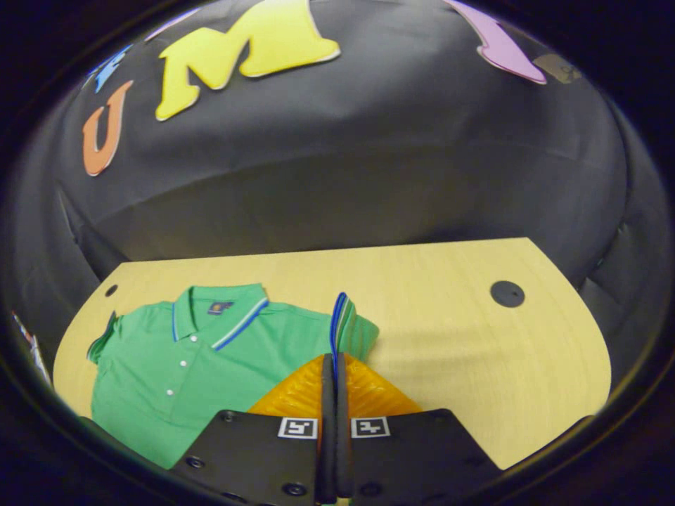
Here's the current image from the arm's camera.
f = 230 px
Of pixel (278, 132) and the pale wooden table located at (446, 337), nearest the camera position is the pale wooden table located at (446, 337).
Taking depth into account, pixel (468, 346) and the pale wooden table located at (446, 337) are 3 cm apart.
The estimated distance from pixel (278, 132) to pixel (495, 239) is 44 cm.
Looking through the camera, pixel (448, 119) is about 24 cm away.
